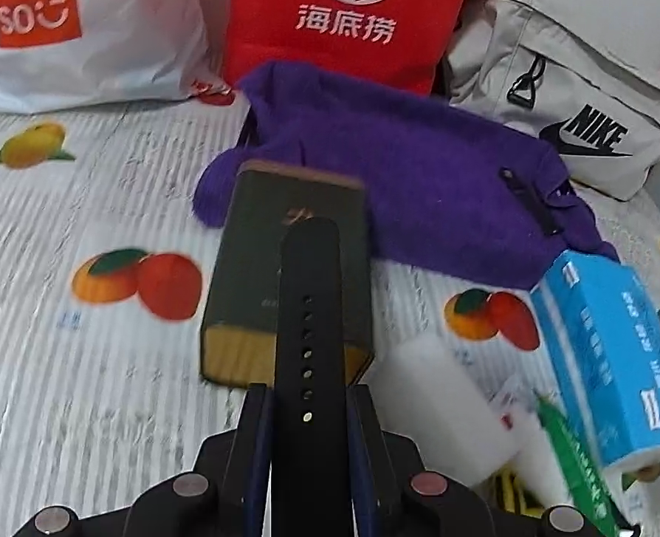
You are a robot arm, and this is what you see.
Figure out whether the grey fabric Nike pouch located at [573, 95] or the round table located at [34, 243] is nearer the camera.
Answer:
round table
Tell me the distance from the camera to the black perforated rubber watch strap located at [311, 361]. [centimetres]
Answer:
12.5
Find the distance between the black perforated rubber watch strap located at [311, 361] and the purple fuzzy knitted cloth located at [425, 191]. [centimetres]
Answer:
29.2
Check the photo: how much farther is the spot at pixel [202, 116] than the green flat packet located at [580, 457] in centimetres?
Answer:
18.2
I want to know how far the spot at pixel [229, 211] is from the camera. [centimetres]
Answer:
23.6
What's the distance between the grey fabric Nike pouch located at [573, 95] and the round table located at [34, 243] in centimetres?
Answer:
53.0
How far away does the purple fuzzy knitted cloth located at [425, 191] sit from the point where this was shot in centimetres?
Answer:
38.8
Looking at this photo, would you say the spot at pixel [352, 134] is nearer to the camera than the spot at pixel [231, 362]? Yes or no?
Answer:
No.
